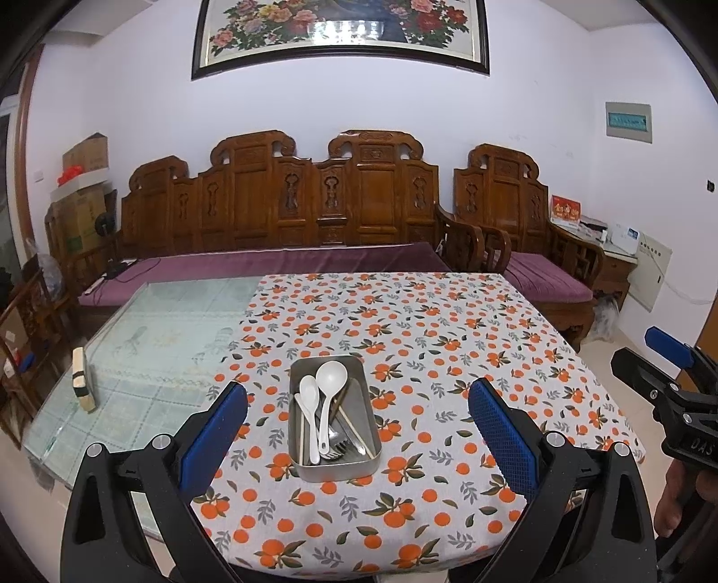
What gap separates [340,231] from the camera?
145.1 centimetres

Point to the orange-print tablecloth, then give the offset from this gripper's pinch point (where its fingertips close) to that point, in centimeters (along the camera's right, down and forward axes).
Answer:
(431,359), offset (15.0, 7.6, 41.4)

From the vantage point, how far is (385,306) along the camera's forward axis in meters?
0.72

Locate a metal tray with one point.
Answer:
[371,431]

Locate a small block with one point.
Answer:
(81, 381)

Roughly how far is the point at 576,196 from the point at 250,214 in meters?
2.17

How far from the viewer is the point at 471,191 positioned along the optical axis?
4.644 feet

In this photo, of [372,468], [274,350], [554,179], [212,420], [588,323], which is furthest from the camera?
[554,179]

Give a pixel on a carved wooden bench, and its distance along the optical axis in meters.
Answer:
(287, 215), 1.418 meters

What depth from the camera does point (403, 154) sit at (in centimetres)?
136.3

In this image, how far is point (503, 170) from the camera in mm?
1359

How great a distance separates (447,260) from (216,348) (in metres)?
1.07

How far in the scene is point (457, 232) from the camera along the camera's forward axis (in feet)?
3.78

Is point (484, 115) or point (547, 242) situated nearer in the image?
point (484, 115)

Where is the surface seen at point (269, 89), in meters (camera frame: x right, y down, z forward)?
(-0.500, -1.214, 1.140)

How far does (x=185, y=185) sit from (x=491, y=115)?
190.4 centimetres

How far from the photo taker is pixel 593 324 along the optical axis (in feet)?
4.31

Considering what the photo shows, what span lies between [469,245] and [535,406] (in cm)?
77.1

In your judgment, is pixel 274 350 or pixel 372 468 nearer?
pixel 372 468

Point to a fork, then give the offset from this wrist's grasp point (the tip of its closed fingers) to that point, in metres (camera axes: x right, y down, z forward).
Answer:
[334, 442], offset (-0.034, 0.167, 0.239)

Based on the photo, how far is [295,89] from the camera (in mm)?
1155

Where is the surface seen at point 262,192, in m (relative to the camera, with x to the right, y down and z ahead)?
(-0.530, -0.626, 1.374)
